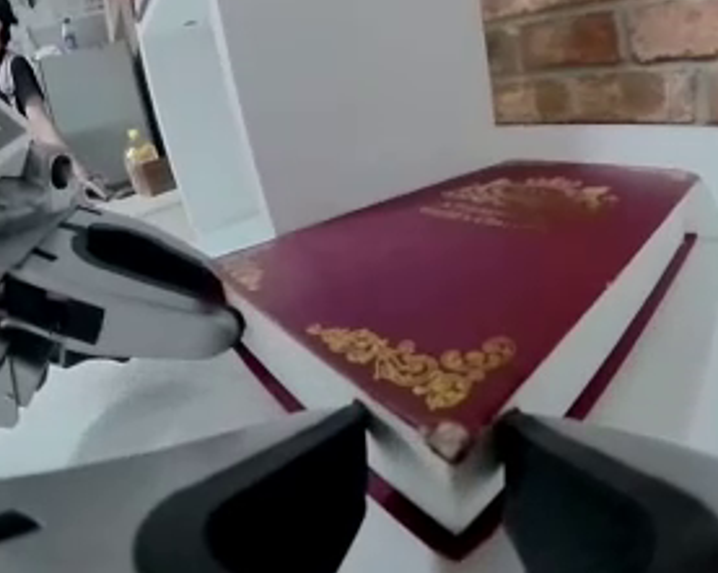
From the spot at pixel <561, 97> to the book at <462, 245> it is 11.2 inches.
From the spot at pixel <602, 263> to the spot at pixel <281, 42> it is 7.8 inches.
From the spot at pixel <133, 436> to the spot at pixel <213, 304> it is 3.6 inches.
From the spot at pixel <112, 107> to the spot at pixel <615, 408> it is 102.0 inches.
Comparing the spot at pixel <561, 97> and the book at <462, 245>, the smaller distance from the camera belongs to the book at <462, 245>.
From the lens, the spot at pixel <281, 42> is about 7.7 inches away.
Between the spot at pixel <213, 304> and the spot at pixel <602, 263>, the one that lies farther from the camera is the spot at pixel <213, 304>.
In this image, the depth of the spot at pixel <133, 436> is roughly 8.0 inches.
